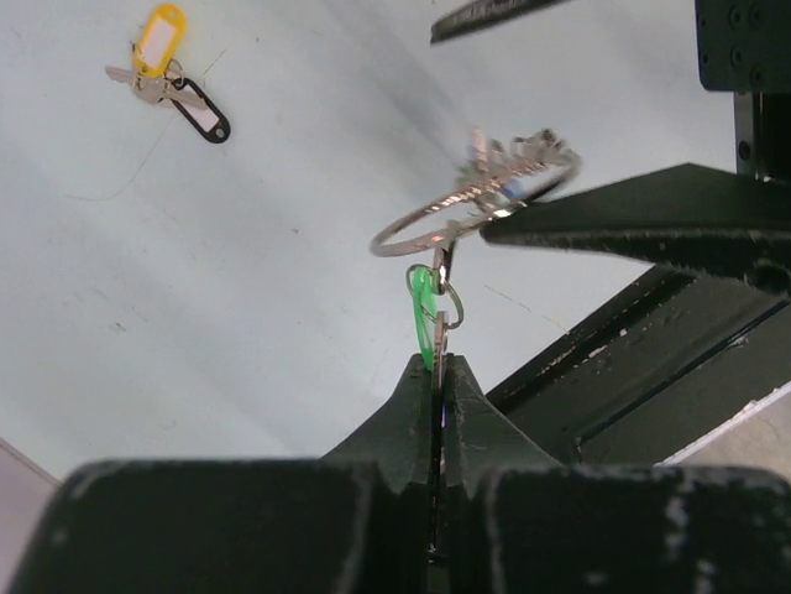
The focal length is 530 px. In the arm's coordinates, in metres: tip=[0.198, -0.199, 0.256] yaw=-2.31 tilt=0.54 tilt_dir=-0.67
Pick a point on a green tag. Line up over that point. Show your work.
Green tag: at (422, 284)
Where the gripper would land: (456, 213)
Gap right in the picture ≈ -0.003 m
Gap up in the picture ≈ 0.030 m, after correcting for the viewing angle (in raw pixels, the point is below the landing spot)
Picture right, in the arm's axes = (cos(yaw), sin(yaw)) = (cos(-2.31), sin(-2.31)) = (-0.674, -0.739)
Picture up, in the arm's axes = (-sin(yaw), cos(yaw)) = (0.739, -0.674)
Move = gap right · picture right + gap up · picture up = -0.003 · (-0.674, -0.739) + 0.030 · (0.739, -0.674) = (0.024, -0.018) m
Target = tip + move = (0.198, -0.199) + (0.024, -0.018) = (0.222, -0.217) m
Length of the move = √(0.024² + (-0.018)²) = 0.030 m
Lined up before the move (within 0.02 m)? 0.030 ≥ 0.02, so no
